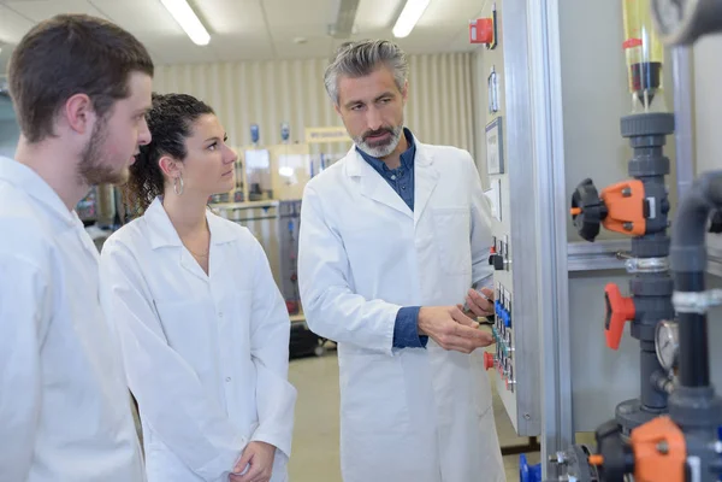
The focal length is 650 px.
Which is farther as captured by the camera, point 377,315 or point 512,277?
point 377,315

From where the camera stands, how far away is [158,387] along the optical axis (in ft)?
4.89

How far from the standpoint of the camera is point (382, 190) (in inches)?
68.1

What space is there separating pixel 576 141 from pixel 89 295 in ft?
3.08

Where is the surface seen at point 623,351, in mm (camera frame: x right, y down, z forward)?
(514, 215, 1263)

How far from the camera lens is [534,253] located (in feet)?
3.99

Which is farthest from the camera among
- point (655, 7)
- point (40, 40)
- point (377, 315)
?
point (377, 315)

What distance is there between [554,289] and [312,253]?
732 millimetres

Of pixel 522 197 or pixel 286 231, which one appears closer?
pixel 522 197

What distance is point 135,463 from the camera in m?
1.21

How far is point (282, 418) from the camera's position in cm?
161

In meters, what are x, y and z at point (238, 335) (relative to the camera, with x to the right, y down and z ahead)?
(-0.30, 0.24, 1.61)

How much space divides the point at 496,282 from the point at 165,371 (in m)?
0.79

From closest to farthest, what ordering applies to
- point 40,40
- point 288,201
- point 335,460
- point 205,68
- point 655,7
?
point 655,7 → point 40,40 → point 335,460 → point 288,201 → point 205,68

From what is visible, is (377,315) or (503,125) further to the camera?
(377,315)

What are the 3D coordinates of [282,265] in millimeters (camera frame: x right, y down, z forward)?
(-741, 232, 6078)

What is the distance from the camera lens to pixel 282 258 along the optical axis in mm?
6059

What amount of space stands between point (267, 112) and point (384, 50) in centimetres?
553

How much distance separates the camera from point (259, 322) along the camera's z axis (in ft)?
5.63

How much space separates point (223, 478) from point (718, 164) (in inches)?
48.7

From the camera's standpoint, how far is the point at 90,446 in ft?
3.66

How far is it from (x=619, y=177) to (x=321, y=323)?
82cm

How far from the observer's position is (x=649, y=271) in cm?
90
